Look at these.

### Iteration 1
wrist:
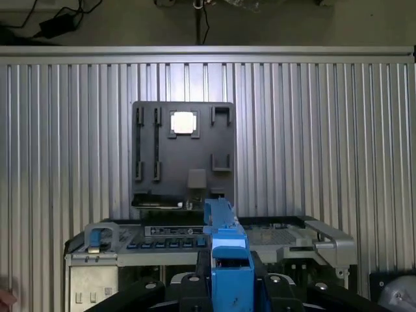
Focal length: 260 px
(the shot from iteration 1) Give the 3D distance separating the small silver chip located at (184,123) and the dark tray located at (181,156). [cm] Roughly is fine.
about 7cm

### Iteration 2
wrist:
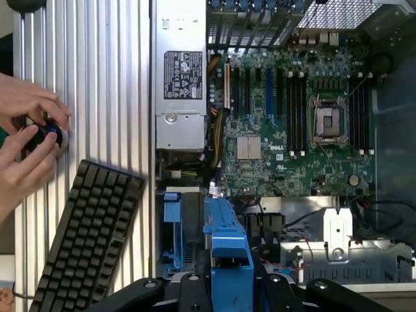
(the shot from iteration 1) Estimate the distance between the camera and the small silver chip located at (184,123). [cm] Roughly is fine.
about 51cm
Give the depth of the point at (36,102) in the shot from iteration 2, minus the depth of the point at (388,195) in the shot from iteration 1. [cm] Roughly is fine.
-12cm
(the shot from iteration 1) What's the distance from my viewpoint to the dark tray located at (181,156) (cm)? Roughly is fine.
about 52cm
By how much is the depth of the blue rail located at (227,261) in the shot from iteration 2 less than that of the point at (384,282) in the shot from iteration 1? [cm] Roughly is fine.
42cm
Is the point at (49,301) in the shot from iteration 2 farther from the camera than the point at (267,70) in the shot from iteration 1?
no
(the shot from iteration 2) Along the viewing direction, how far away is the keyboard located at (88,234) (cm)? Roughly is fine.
about 45cm
